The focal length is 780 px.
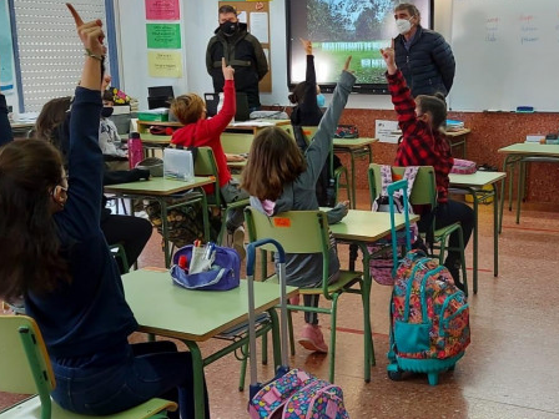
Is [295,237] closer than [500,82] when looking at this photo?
Yes

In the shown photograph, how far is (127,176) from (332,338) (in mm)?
1862

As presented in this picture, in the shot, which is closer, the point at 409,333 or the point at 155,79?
the point at 409,333

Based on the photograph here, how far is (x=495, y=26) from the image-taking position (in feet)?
23.7

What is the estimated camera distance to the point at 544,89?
23.3 feet

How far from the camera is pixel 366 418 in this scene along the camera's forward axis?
3.01 meters

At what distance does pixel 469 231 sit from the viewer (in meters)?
4.41

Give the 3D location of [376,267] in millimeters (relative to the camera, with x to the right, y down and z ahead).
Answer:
(456, 274, 3630)

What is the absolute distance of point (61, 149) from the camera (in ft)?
13.2

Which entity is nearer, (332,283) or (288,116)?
(332,283)

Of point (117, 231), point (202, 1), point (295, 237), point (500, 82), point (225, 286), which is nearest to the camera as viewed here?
point (225, 286)

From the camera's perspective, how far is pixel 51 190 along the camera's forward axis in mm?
2021

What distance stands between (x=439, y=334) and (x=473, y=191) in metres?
1.58

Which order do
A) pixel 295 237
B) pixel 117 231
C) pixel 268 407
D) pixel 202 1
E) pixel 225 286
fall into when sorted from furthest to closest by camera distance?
1. pixel 202 1
2. pixel 117 231
3. pixel 295 237
4. pixel 225 286
5. pixel 268 407

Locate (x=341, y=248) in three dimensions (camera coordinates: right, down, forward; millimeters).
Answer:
(471, 299, 5875)

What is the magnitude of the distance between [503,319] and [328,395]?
2185mm

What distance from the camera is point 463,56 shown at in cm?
744

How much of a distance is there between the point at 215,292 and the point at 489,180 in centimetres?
253

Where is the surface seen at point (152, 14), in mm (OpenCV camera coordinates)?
(-1413, -2212, 9164)

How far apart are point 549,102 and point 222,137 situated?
321 cm

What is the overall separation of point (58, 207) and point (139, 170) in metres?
2.70

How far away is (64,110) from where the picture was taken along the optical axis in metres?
4.15

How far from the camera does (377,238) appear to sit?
3253 mm
